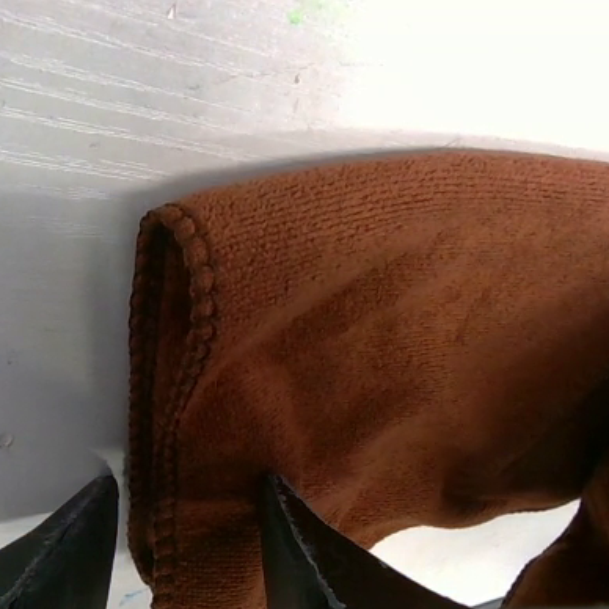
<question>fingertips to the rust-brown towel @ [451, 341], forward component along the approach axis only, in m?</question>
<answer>0.033</answer>
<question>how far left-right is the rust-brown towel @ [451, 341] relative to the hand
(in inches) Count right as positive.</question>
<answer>+2.7</answer>
